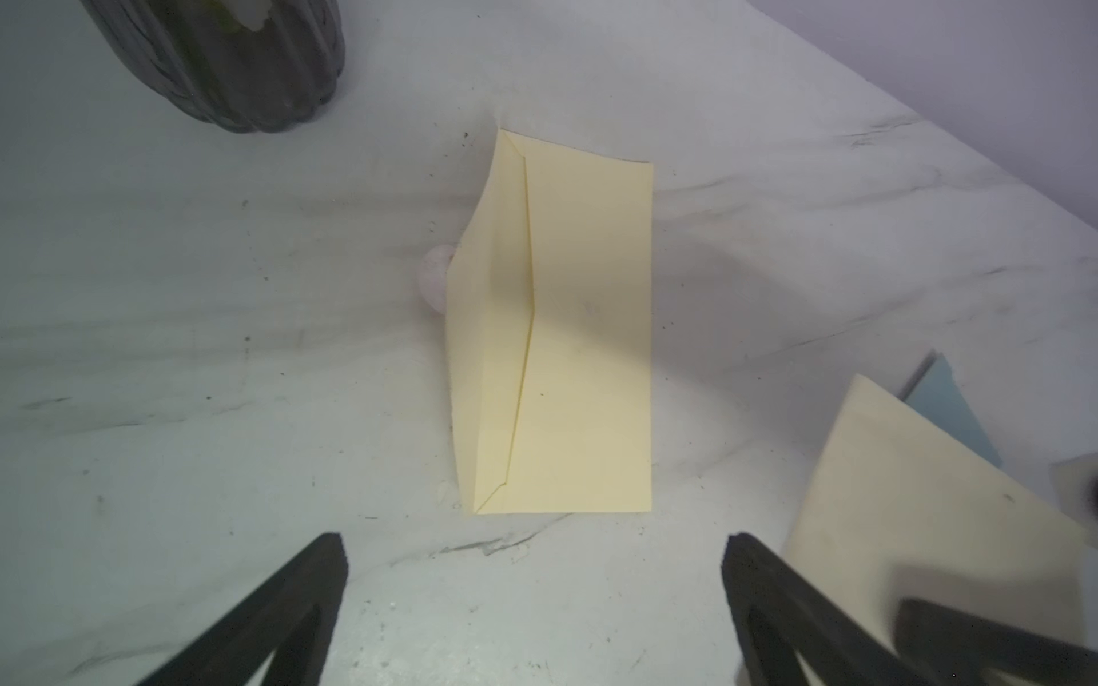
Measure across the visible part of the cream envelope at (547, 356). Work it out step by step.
Actual span ≈ 22.2 cm
Endpoints: (547, 512), (549, 142)
Apparent span = √((549 − 547)² + (512 − 142)²) = 370 px
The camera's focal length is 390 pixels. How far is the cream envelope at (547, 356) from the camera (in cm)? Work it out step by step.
Depth = focal length × actual span ÷ apparent span = 390 × 22.2 ÷ 370 = 23.4 cm
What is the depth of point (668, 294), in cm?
26.9
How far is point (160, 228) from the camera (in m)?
0.196
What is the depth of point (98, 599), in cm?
17.1
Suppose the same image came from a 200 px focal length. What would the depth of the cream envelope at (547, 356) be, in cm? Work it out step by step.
Depth = focal length × actual span ÷ apparent span = 200 × 22.2 ÷ 370 = 12.0 cm
